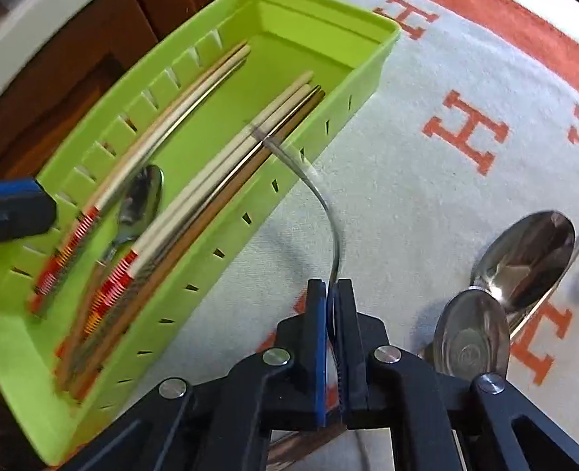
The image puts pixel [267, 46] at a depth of 21.0cm.
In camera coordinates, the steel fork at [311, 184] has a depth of 17.6cm.
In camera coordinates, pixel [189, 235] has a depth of 17.3cm.
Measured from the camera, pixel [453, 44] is 19.3cm away.
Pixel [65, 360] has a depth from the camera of 15.8cm.
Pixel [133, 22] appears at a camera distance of 26.0cm.
